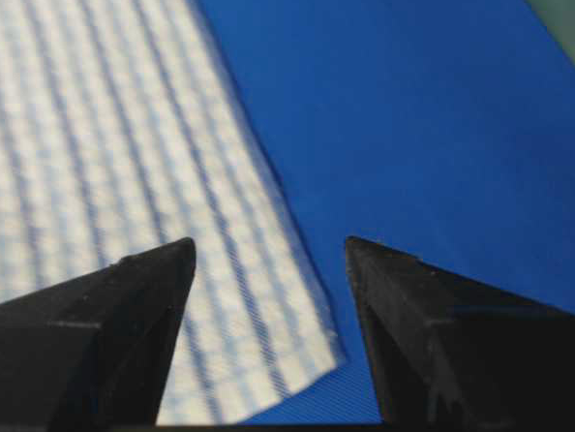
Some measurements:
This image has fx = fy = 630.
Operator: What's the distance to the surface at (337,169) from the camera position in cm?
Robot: 29.7 cm.
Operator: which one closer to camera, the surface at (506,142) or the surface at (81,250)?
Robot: The surface at (81,250).
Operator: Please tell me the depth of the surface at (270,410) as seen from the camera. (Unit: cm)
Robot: 24.4 cm.
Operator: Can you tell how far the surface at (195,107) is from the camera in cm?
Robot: 30.8 cm.
